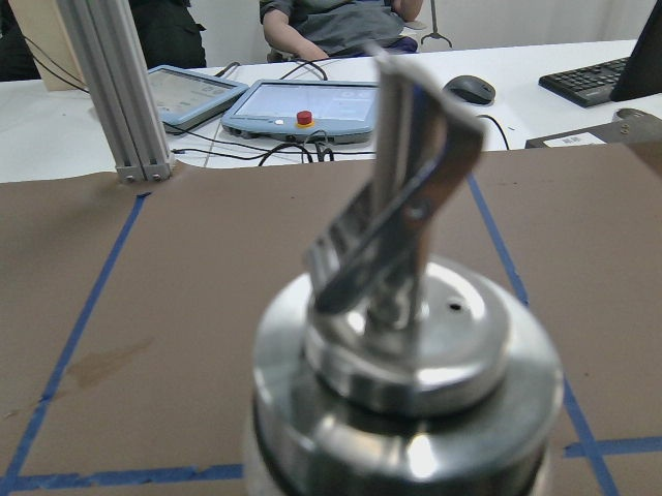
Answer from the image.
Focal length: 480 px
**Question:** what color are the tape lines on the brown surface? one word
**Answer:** blue

**Question:** Determine whether the surface at <18, 151> is positioned at a distance of less than 21 inches from the camera. Answer yes or no.
**Answer:** No

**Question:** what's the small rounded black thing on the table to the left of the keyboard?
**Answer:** It's a computer mouse.

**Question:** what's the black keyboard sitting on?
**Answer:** the white table

**Question:** Which is at less depth: the surface at <205, 264> or the spot at <402, 361>?
**Answer:** The spot at <402, 361>

**Question:** More than 10 inches between the camera and the spot at <398, 206>? Answer yes or no.
**Answer:** No

